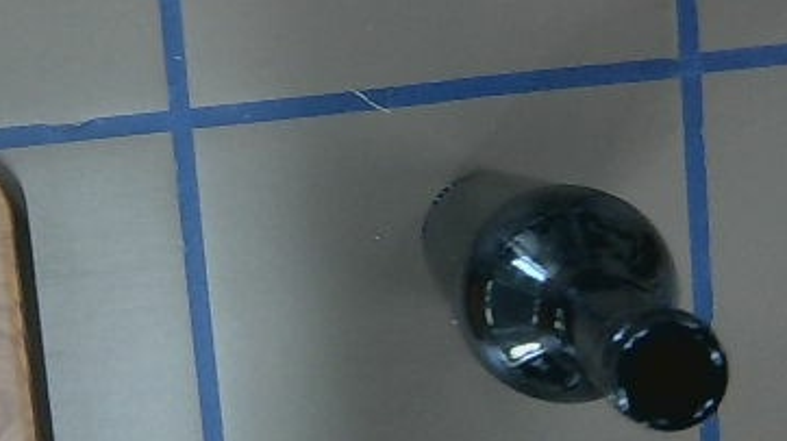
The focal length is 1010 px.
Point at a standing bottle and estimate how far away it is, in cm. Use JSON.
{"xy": [568, 294], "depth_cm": 30.5}
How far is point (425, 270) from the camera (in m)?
0.484
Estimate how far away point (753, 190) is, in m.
0.482
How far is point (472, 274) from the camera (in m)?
0.339
